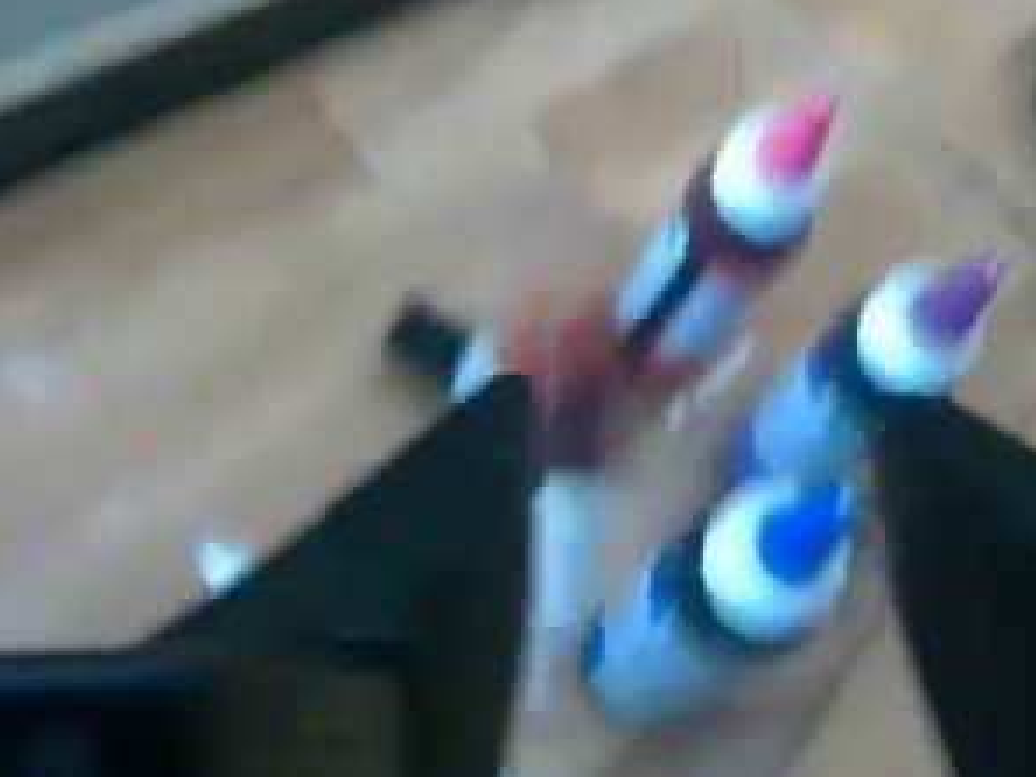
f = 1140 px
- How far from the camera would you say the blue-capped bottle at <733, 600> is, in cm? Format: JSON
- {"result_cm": 22.5}
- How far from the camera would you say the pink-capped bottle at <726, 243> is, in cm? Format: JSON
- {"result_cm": 29.4}
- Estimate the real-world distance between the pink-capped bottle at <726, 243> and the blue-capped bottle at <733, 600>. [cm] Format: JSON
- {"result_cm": 9.8}
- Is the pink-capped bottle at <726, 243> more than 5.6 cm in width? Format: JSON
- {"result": false}
